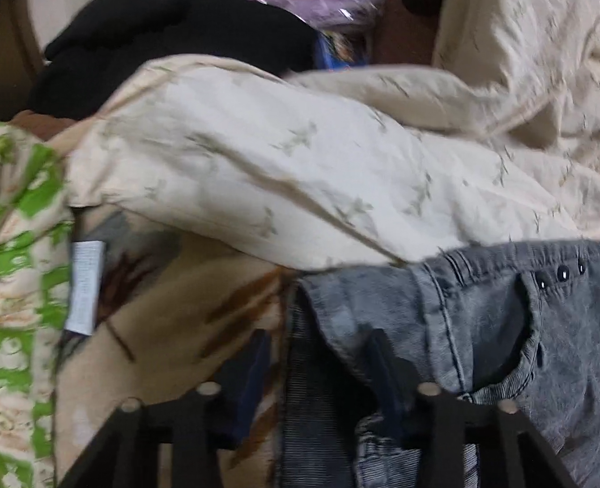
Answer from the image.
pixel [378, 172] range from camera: 13.6 cm.
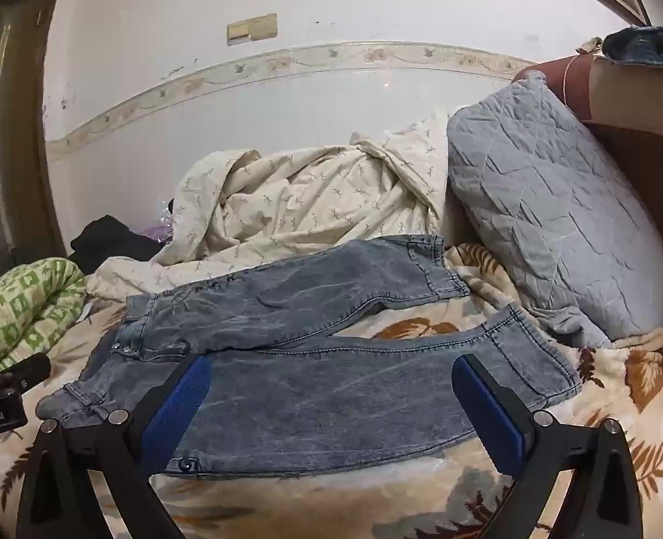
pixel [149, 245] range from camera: 62.6 cm.
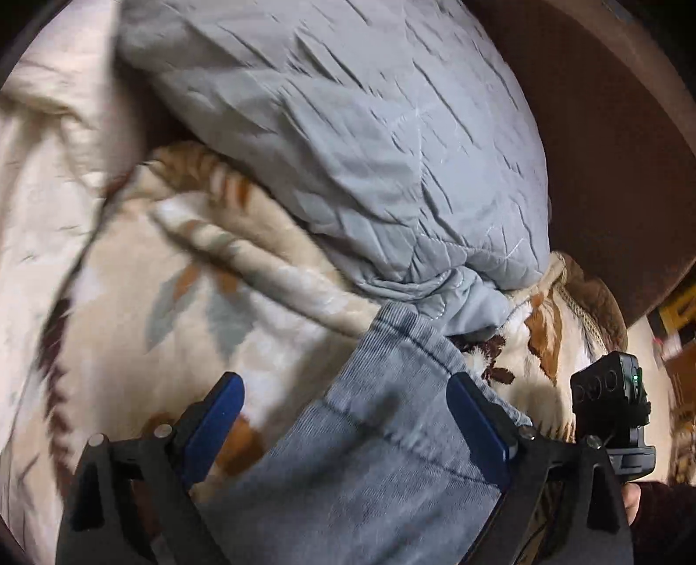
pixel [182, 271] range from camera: 16.9 cm.
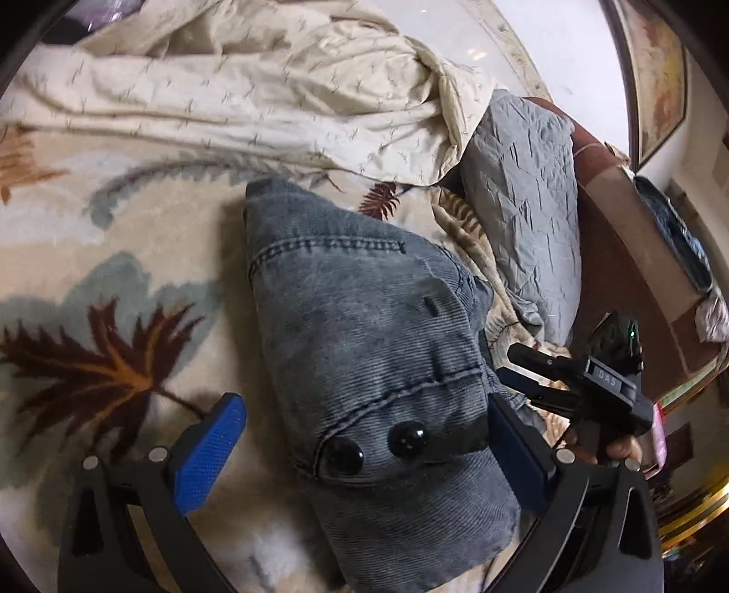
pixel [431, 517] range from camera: 7.9 cm.
